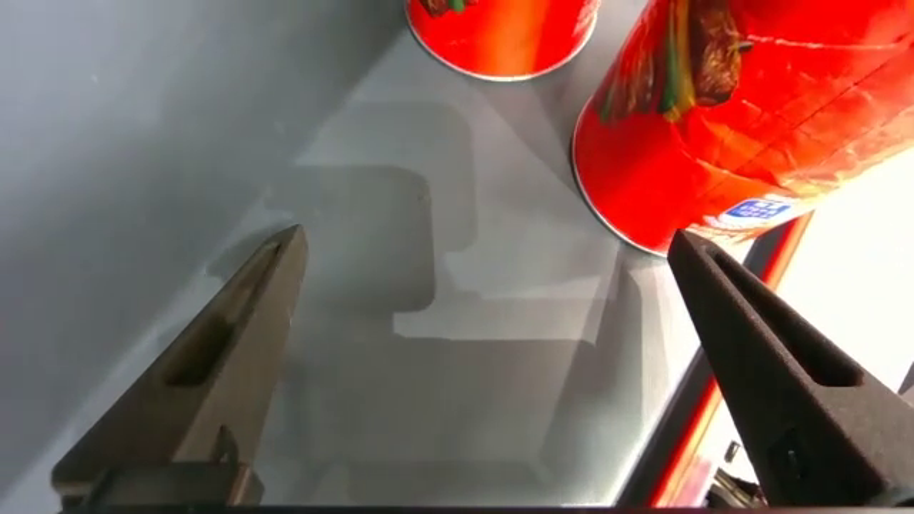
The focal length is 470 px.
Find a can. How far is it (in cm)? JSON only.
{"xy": [503, 40], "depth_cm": 14.1}
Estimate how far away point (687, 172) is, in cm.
11.0
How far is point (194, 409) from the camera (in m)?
0.07
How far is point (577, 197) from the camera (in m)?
0.15
